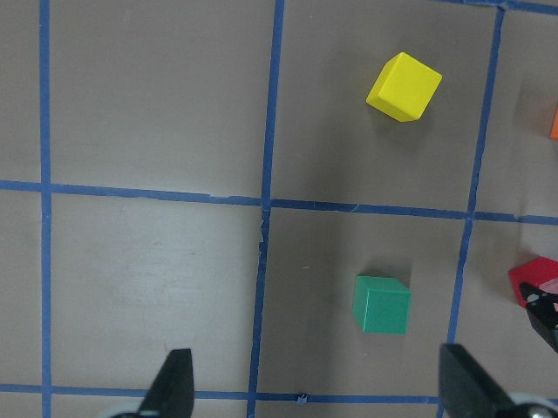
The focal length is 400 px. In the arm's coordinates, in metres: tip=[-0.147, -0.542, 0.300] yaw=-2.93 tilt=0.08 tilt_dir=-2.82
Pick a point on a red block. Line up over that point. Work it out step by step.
Red block: pixel (539, 270)
Going straight down, the gripper lands at: (272, 233)
Error right in the picture ~ 0.304 m
Error up in the picture ~ -0.049 m
Picture right, in the arm's axes = (cos(yaw), sin(yaw)) = (cos(-2.93), sin(-2.93)) = (-0.978, -0.210)
Picture up, in the arm's axes = (-sin(yaw), cos(yaw)) = (0.210, -0.978)
Move = error right * picture right + error up * picture up = 0.304 * (-0.978, -0.210) + (-0.049) * (0.210, -0.978) = (-0.308, -0.016) m
Target = tip + move = (-0.147, -0.542) + (-0.308, -0.016) = (-0.455, -0.558) m
Length of the move = sqrt((-0.308)**2 + (-0.016)**2) = 0.308 m
Lined up before the move (within 0.02 m)? 0.308 >= 0.02, so no
